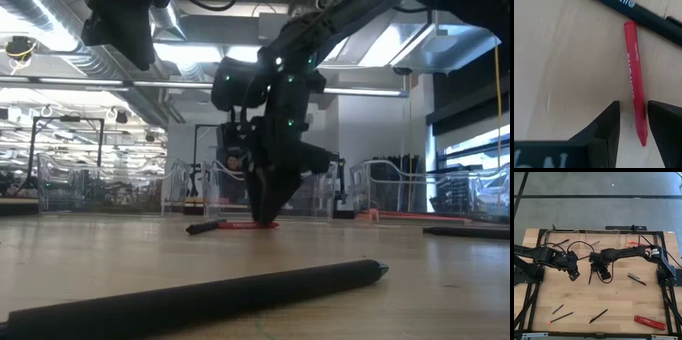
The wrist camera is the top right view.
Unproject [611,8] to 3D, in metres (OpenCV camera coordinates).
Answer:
(0.009, -0.050, 0.100)

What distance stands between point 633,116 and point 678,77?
0.04m

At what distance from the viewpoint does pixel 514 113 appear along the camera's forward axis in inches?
4.72

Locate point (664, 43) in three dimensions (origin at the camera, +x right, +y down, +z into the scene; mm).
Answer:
(46, -28, 100)

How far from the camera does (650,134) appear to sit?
4.42 inches

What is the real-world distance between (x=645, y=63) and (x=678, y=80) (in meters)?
0.03

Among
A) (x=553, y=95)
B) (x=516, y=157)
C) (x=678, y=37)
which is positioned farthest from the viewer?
(x=553, y=95)

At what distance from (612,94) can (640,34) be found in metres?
0.05

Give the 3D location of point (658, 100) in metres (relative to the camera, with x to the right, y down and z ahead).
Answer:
(0.045, 0.012, 0.107)

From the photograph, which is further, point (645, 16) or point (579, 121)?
point (579, 121)

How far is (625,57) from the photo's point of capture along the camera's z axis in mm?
104

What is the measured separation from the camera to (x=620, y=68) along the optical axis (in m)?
0.11

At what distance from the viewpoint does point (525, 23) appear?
10.8 cm

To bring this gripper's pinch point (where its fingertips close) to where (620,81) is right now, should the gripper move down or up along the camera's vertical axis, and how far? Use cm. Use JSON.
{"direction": "up", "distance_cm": 2.0}

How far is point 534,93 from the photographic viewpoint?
0.12m

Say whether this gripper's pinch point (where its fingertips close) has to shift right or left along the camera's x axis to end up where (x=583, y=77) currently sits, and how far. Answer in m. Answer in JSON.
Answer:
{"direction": "left", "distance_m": 0.035}

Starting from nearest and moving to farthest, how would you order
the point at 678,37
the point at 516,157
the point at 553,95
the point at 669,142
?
the point at 516,157 < the point at 669,142 < the point at 678,37 < the point at 553,95

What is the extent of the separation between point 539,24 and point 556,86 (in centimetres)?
4.3

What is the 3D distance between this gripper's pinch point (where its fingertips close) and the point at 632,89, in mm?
14

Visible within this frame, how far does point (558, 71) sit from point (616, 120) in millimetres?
55

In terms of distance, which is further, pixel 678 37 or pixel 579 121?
pixel 579 121

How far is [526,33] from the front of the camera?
0.11m

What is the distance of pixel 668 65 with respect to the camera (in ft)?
0.34

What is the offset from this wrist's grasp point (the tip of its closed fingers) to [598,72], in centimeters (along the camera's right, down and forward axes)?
(-2.5, -2.6, 0.1)

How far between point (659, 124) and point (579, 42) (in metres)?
0.07

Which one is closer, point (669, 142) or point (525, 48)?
point (669, 142)

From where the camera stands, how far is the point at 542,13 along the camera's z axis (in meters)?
0.10
